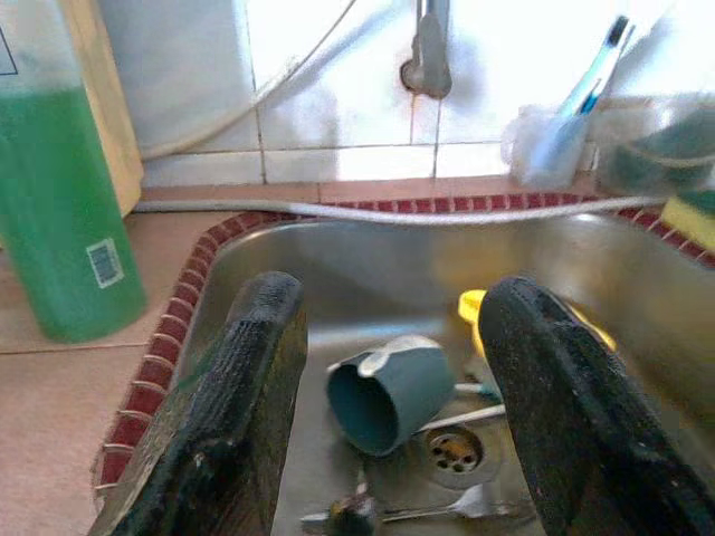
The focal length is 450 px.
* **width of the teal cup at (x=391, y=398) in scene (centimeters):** 7.5
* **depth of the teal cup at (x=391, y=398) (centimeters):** 34.5
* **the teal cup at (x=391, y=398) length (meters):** 0.111
